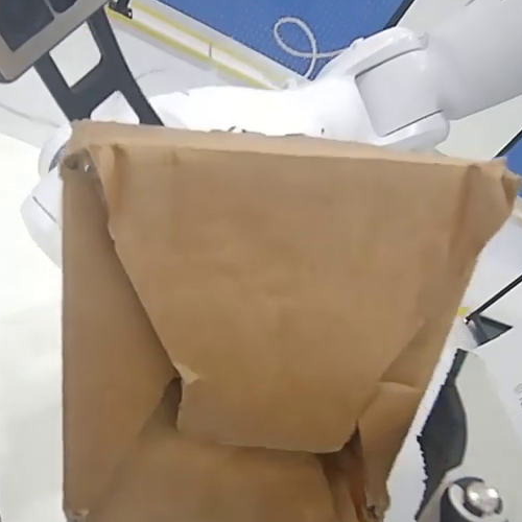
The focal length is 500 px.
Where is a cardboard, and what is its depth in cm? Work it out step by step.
Position in the image: (258, 313)
Edges: (63, 335), (447, 333)
Apparent size = √((447 − 63)² + (335 − 333)²) = 384 px
Real size ≈ 7.5 cm
Depth = focal length × real size / apparent size = 500 × 7.5 / 384 = 9.8 cm
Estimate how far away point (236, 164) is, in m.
0.08
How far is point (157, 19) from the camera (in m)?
2.81
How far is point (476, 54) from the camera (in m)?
0.40
